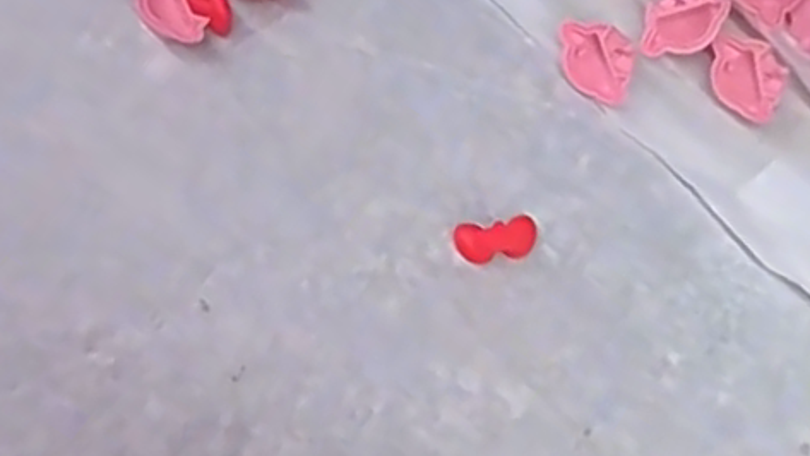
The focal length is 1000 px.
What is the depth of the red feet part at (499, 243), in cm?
38.4
